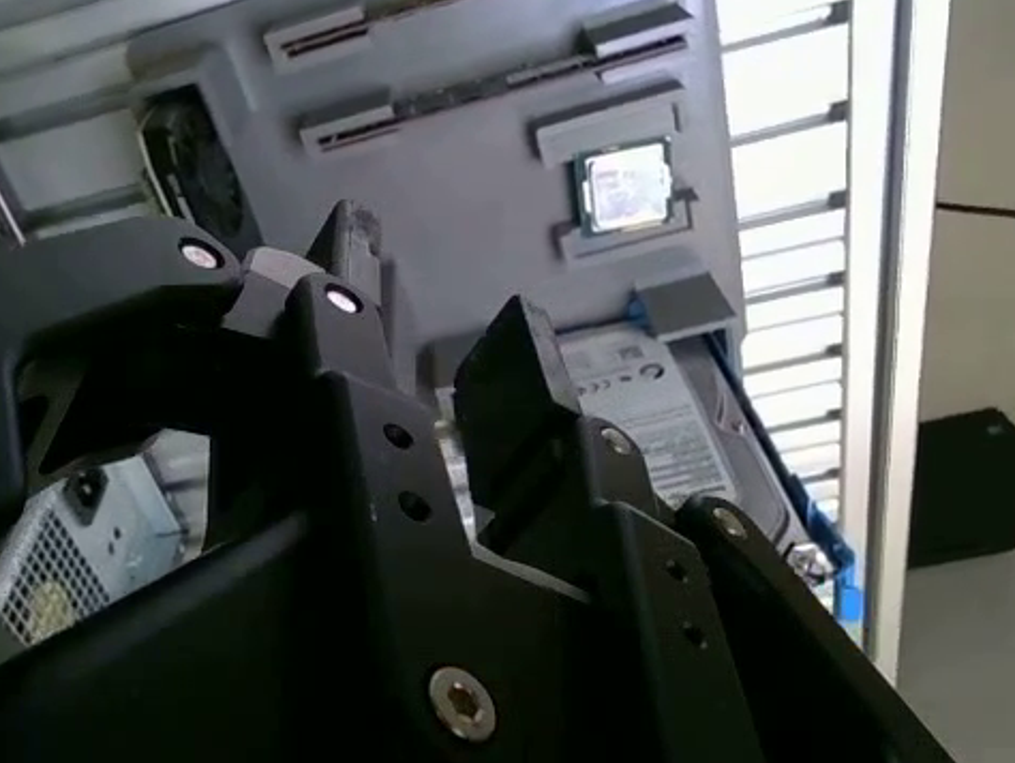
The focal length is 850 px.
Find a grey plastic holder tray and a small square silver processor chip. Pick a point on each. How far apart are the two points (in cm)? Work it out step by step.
Grey plastic holder tray: at (431, 82), depth ≈ 32.3 cm
Small square silver processor chip: at (626, 181), depth ≈ 33.2 cm
Offset across the image ≈ 8.5 cm
Depth offset = 33.2 - 32.3 = 0.9 cm
Straight-line distance = sqrt(offset across the image^2 + depth offset^2) = sqrt(8.5^2 + 0.9^2) = 8.5 cm
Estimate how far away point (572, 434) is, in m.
0.12
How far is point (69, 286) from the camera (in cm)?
8.6
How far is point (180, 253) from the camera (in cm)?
10.1
